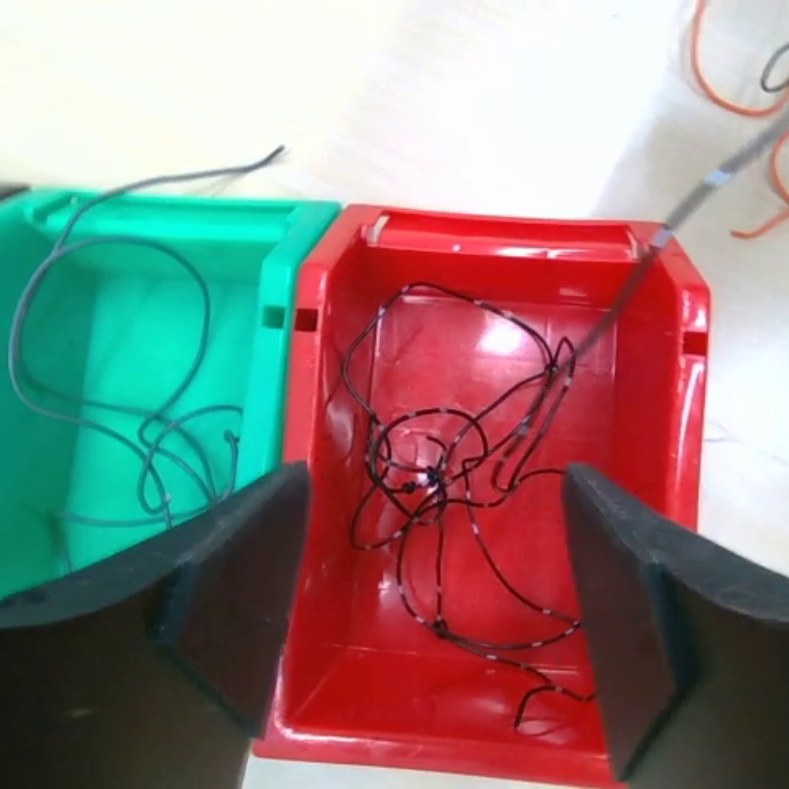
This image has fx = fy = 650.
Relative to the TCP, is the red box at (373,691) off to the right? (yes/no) no
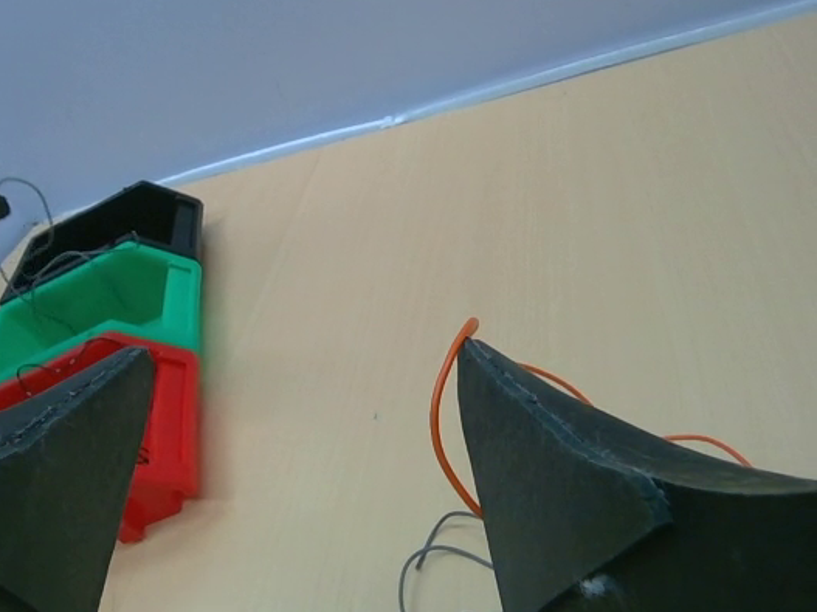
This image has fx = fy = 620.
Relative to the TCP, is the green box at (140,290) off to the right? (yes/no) no
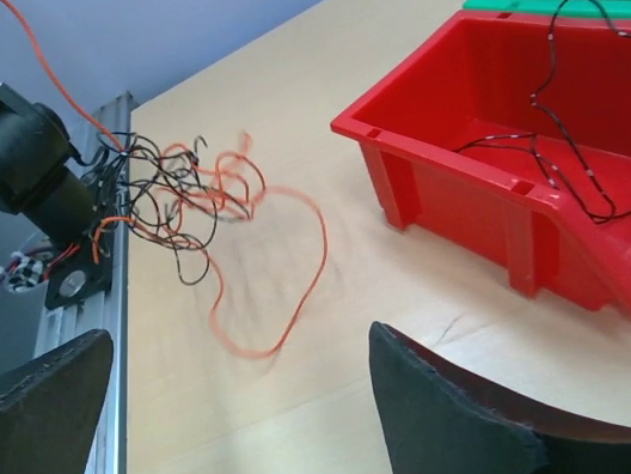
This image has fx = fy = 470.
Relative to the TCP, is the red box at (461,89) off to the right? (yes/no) yes
